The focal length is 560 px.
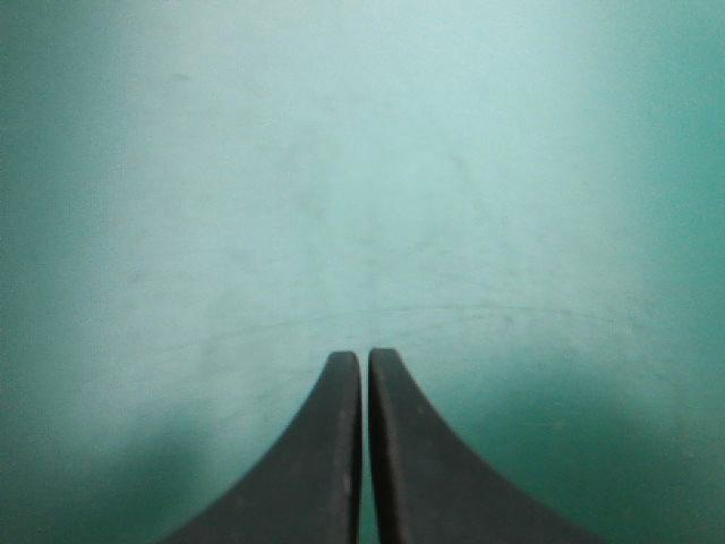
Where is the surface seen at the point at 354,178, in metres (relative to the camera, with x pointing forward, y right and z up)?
(0.236, -0.002, 0.028)

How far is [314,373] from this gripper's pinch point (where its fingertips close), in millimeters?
86

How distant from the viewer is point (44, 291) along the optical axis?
16.9cm

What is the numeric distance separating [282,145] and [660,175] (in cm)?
23.9

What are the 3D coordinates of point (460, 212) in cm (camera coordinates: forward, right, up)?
(26.0, 4.8, 1.5)

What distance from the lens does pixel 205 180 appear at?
204 mm

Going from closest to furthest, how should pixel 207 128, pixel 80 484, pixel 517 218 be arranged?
pixel 80 484 < pixel 207 128 < pixel 517 218

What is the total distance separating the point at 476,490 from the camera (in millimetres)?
68

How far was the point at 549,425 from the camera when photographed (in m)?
0.251

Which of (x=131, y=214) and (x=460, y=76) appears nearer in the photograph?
(x=131, y=214)

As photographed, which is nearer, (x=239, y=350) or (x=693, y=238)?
(x=239, y=350)

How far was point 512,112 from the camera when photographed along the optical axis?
29.6 centimetres

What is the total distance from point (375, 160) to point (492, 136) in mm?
74

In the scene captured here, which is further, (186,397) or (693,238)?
(693,238)

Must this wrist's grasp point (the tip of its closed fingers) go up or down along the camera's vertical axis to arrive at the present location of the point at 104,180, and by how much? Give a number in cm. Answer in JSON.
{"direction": "up", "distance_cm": 5.2}

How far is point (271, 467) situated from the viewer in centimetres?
7.5

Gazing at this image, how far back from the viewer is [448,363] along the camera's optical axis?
0.233 m

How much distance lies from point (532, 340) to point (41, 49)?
0.228m

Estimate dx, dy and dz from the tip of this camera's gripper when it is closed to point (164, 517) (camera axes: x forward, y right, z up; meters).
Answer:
(0.047, -0.059, -0.049)

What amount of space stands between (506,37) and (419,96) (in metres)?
0.080

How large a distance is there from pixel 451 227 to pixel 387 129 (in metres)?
0.053

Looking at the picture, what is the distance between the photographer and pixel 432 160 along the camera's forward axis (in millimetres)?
260

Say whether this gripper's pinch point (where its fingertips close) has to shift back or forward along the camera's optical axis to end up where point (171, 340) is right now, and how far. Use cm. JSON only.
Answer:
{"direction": "forward", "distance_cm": 6.2}

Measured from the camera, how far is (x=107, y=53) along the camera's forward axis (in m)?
0.200

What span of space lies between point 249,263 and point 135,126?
0.062 m

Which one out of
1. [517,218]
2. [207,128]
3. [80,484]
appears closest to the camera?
[80,484]

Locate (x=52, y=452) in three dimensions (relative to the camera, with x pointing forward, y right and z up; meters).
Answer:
(0.158, -0.085, -0.058)
